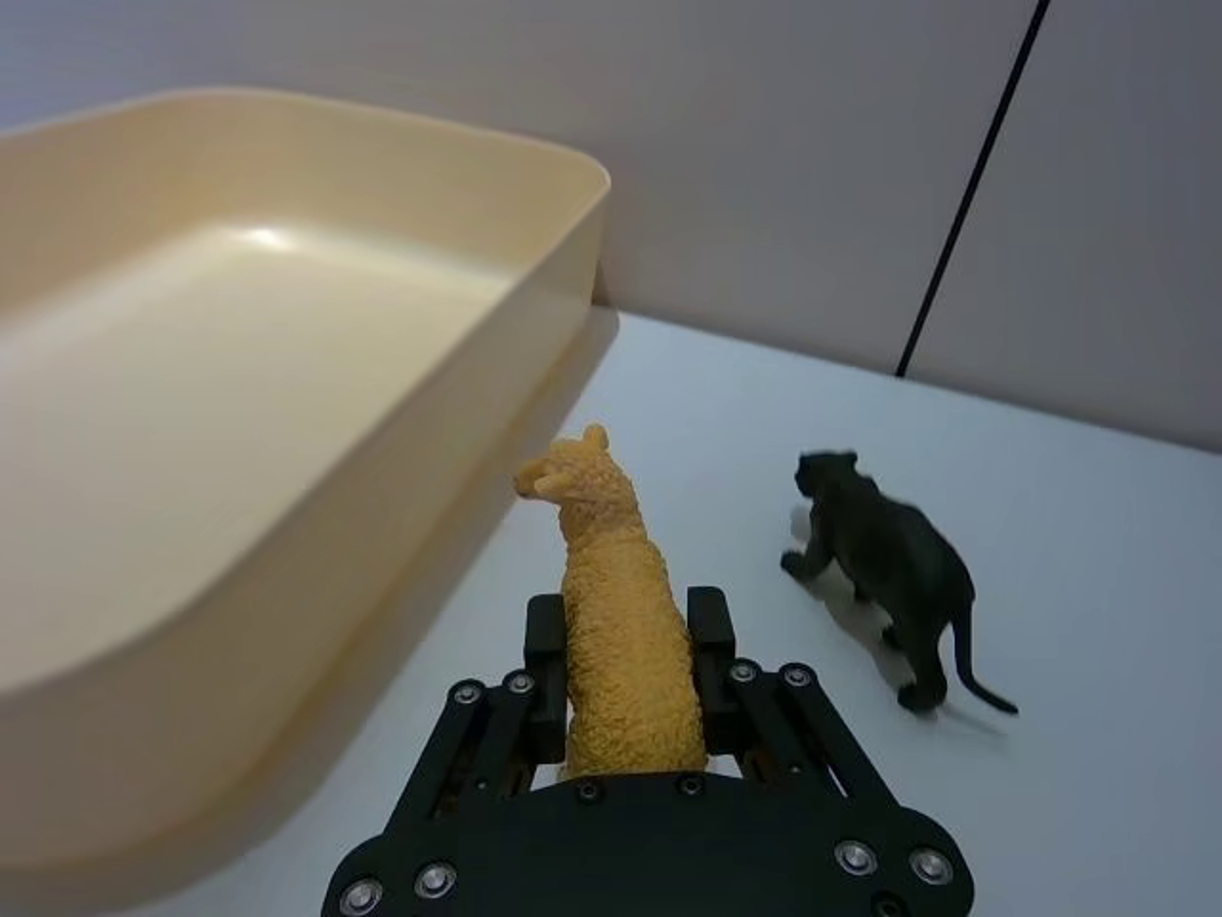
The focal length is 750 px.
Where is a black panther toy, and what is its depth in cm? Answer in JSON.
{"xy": [888, 562], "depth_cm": 22.1}
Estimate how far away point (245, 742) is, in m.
0.19
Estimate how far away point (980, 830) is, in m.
0.21
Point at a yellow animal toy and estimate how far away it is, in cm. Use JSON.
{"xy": [608, 554], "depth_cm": 17.1}
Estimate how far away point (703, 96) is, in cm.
33.7
